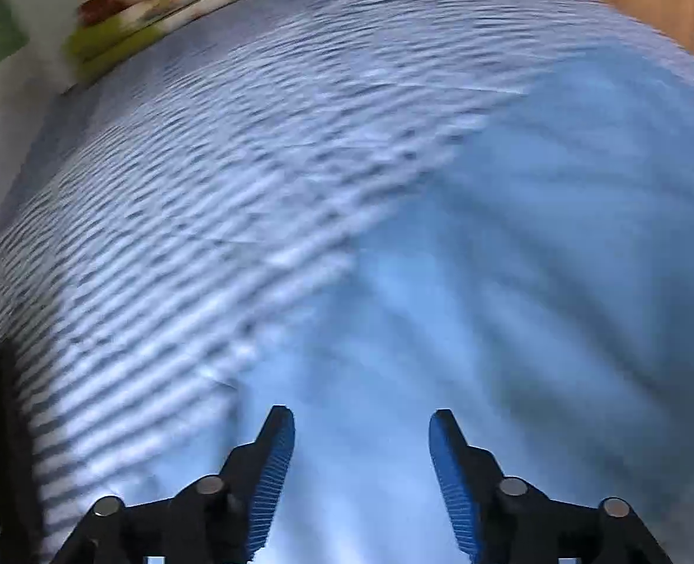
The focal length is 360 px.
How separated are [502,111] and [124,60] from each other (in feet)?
3.752

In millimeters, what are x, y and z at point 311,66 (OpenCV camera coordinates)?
(-45, -267, 397)

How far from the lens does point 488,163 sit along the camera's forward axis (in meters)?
0.235

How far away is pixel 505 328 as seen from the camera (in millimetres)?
169

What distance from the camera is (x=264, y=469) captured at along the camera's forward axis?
0.263 ft

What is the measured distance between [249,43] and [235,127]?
0.308 meters

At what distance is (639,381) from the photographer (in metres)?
0.136

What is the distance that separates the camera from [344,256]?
0.779ft

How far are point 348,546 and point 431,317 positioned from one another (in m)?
0.127

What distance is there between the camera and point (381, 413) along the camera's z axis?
0.177 m

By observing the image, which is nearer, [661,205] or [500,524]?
[500,524]

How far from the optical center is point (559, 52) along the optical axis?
31.2 centimetres

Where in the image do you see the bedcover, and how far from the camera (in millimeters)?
(212, 183), 325 millimeters

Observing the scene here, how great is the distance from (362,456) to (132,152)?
48.9 cm

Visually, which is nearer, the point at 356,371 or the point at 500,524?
the point at 500,524

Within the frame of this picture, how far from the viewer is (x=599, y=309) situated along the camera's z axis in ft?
0.526

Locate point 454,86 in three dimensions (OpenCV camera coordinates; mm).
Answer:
(98, -189, 304)

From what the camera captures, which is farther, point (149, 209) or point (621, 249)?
point (149, 209)
